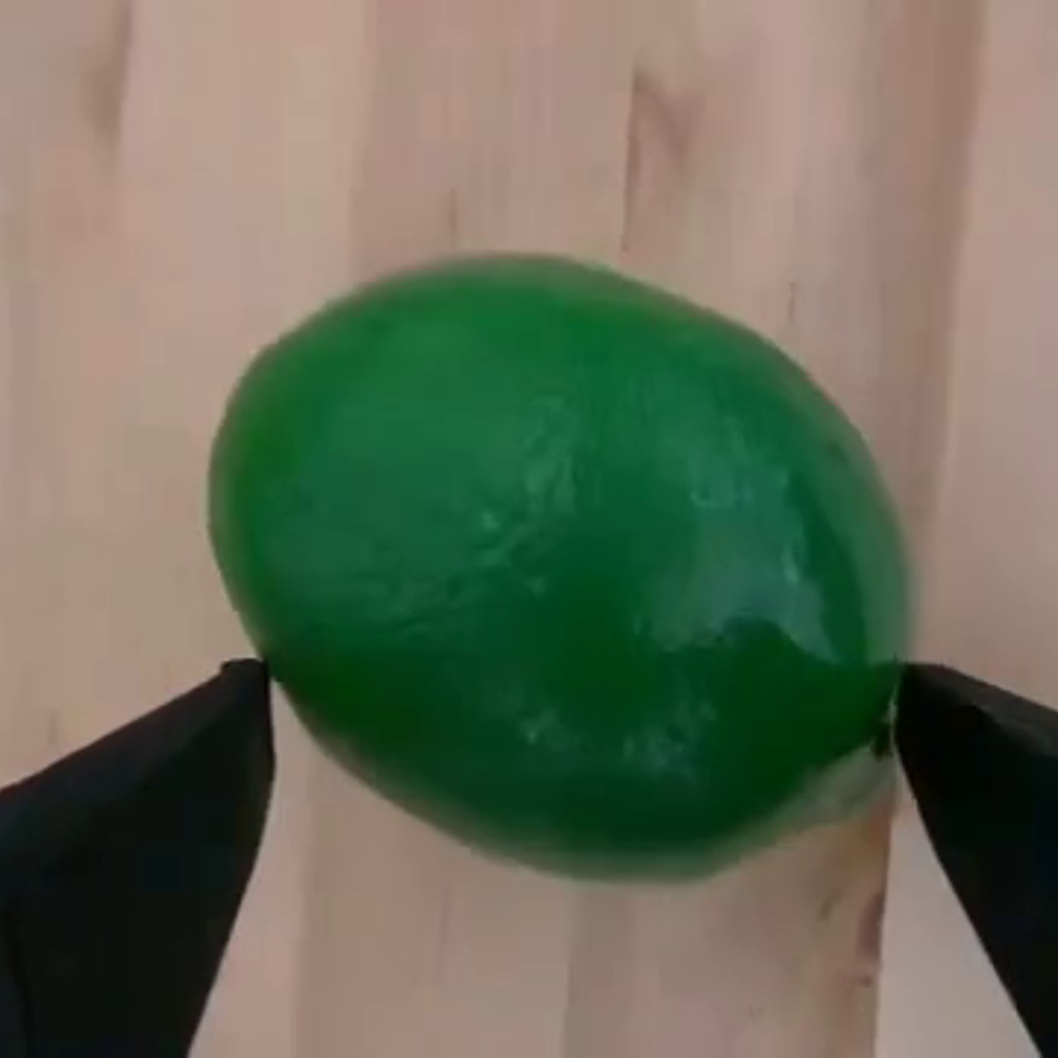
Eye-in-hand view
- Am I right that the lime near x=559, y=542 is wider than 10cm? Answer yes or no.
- no
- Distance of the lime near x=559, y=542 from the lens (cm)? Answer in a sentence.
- The lime near x=559, y=542 sits 8cm from the camera.
